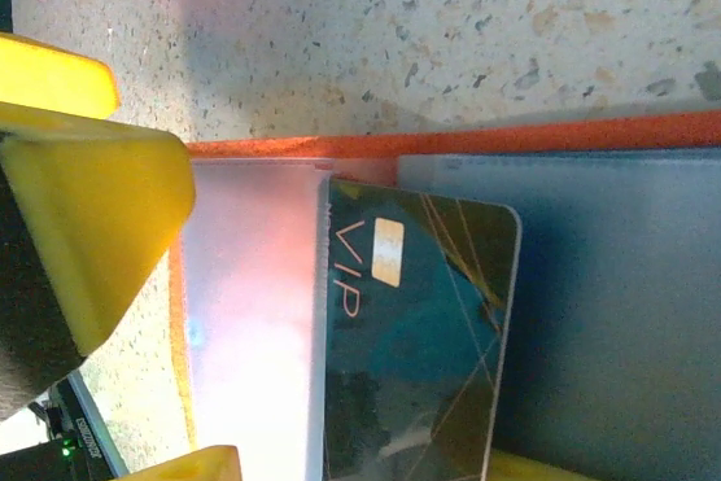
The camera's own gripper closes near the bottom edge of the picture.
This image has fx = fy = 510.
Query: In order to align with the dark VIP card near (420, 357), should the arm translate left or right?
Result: right
